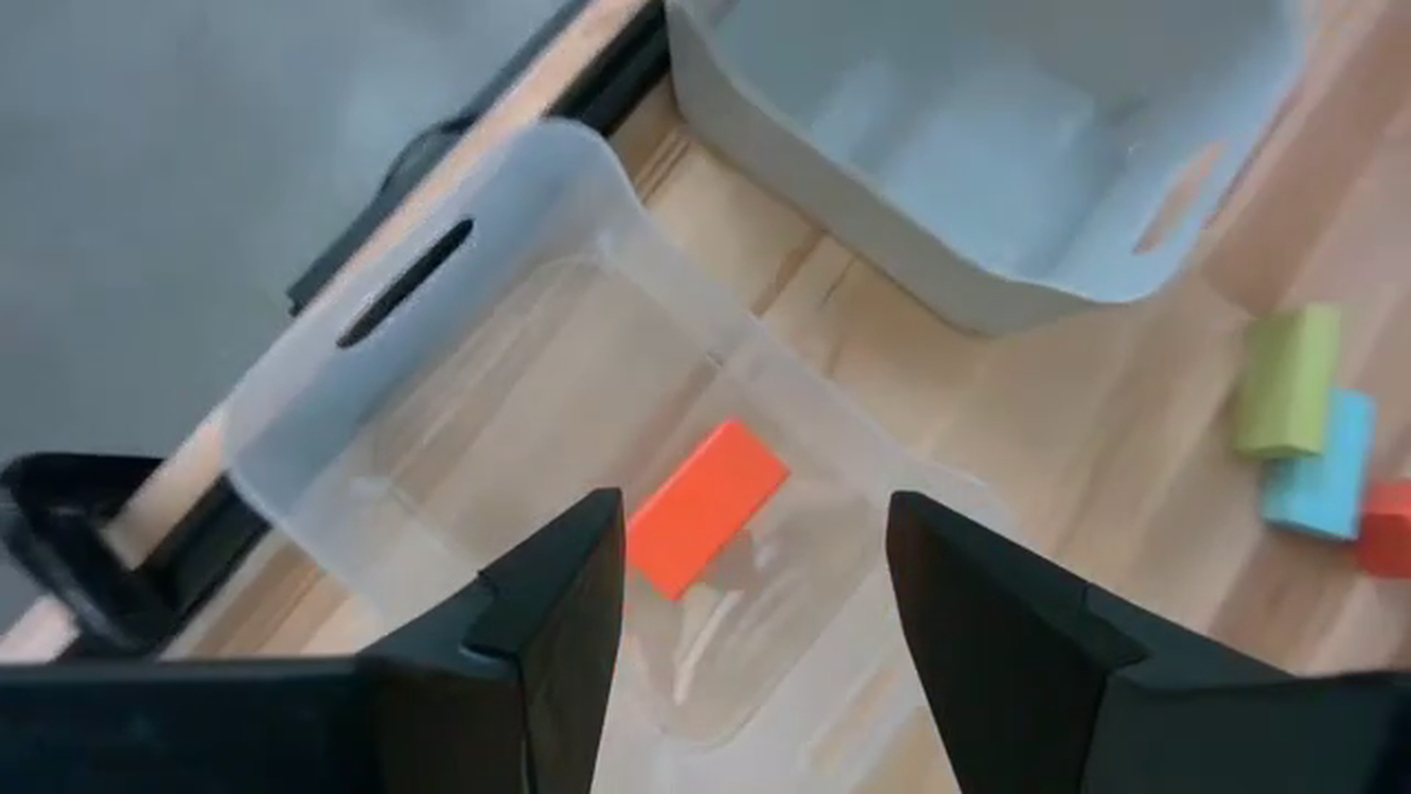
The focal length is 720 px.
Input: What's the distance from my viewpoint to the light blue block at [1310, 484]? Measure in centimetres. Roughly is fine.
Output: Roughly 29 cm
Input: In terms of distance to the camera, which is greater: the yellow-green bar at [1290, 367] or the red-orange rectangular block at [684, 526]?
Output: The yellow-green bar
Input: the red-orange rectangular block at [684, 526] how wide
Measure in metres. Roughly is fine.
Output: Roughly 0.03 m
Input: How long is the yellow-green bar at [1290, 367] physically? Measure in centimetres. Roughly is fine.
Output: Roughly 6 cm
